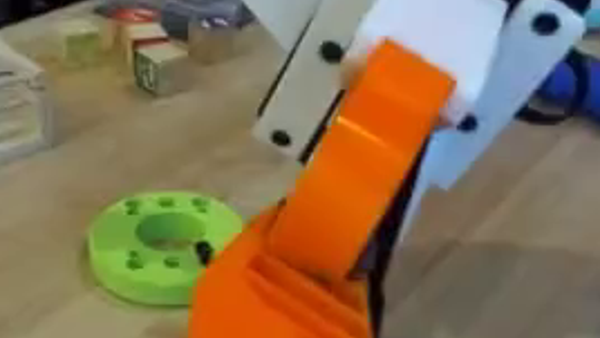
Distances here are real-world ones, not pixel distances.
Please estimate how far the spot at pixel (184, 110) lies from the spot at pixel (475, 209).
Roughly 228 mm.
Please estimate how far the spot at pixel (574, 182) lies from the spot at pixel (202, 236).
Roughly 273 mm.
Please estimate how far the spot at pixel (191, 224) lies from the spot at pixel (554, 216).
Roughly 238 mm.
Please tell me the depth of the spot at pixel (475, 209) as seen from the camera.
Roughly 531 mm.
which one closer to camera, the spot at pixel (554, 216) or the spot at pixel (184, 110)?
The spot at pixel (554, 216), by the look of it.
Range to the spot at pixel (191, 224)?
465 mm, roughly.
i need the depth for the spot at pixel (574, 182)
The depth is 573 mm.
